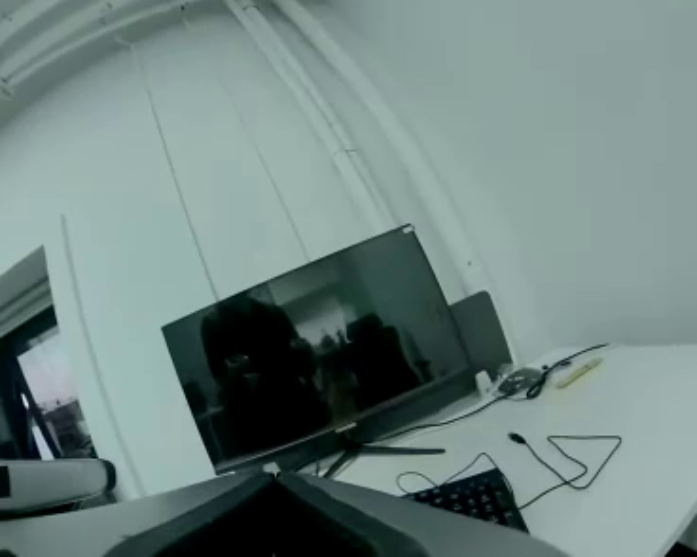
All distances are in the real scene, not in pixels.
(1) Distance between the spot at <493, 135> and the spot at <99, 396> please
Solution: 60.1 inches
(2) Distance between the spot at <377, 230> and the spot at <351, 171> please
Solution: 8.1 inches
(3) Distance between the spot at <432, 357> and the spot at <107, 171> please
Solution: 50.3 inches
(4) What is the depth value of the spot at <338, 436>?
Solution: 25.4 inches
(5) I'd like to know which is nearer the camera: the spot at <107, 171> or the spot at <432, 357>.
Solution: the spot at <432, 357>
